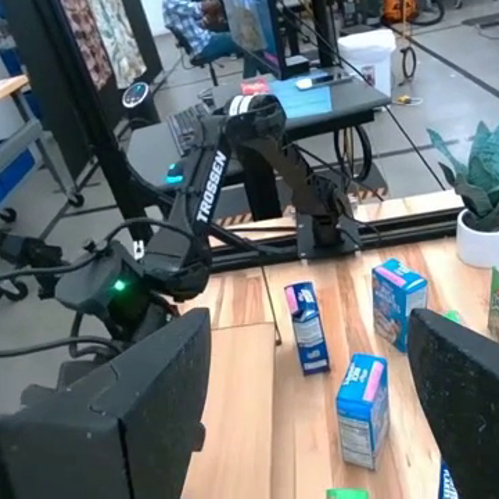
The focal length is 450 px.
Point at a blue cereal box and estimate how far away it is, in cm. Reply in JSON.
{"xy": [398, 284], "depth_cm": 62.9}
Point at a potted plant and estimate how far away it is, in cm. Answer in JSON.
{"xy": [484, 180], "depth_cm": 74.8}
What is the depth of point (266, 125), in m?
0.584
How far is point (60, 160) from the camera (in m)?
3.641
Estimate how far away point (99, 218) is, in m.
3.448
